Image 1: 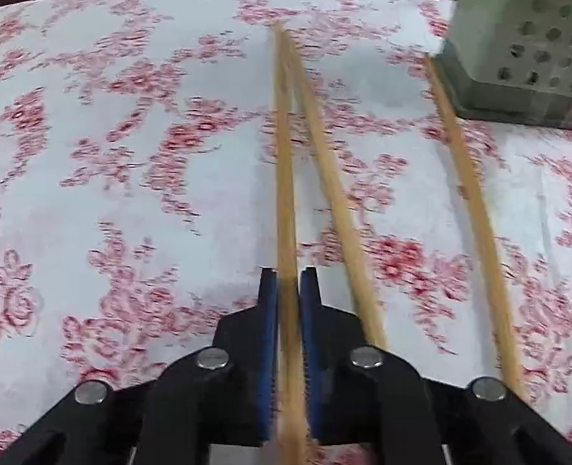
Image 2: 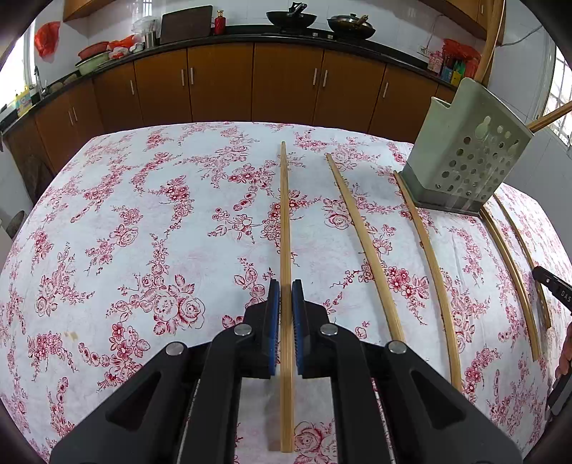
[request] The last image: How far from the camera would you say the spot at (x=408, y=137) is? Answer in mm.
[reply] 1304 mm.
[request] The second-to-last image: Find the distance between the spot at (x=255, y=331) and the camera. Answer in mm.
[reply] 95 mm.
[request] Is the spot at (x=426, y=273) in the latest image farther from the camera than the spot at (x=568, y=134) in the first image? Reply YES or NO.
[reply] NO.
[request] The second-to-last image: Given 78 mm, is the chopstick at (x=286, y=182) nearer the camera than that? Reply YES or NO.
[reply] NO.
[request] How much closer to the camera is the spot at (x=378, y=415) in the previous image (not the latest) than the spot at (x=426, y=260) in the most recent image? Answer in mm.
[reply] 91 mm.
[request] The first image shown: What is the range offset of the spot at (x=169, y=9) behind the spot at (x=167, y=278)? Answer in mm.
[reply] 93 mm.
